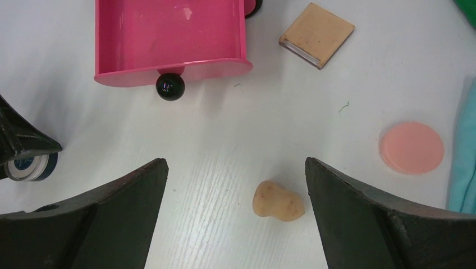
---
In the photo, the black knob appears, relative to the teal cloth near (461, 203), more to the left.
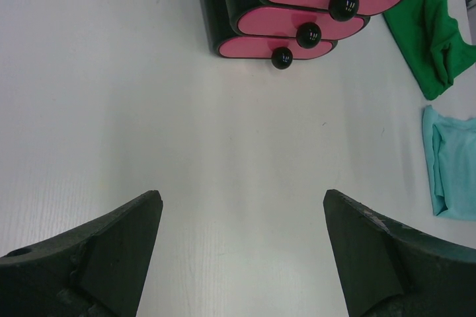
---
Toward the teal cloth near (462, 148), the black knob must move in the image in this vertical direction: down.
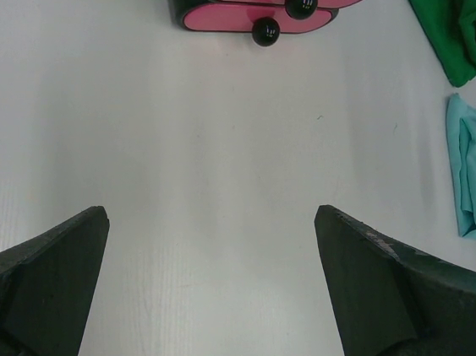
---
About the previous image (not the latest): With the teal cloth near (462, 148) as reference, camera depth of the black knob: closer.
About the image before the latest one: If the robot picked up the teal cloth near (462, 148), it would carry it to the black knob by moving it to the left in the frame.
